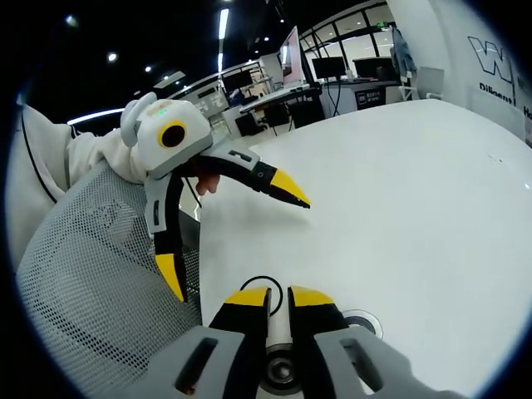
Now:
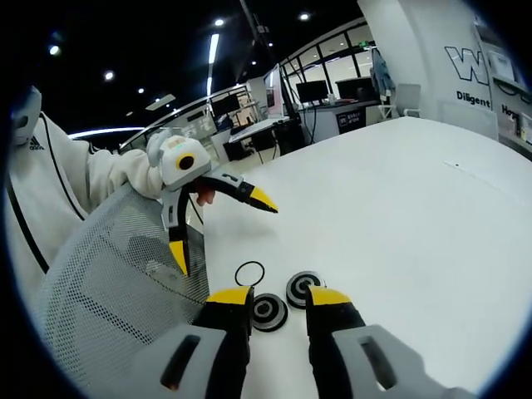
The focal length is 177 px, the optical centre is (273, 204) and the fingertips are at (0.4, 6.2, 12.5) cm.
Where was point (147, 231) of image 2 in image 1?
[130, 226]
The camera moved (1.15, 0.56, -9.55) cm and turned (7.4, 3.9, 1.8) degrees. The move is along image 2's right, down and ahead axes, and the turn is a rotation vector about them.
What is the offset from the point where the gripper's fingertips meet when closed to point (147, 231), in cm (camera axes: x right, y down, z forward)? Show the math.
In image 1: (130, 226)
Lens distortion: too large to triangulate
Depth ≈ 23.7 cm
Right of the camera ≈ -21.0 cm
Down from the camera ≈ 4.5 cm
Offset = (right, down, depth) − fingertips = (-21.0, 4.5, 23.7) − (0.4, 6.2, 12.5) = (-21.4, -1.7, 11.2) cm
Between the fingers? no
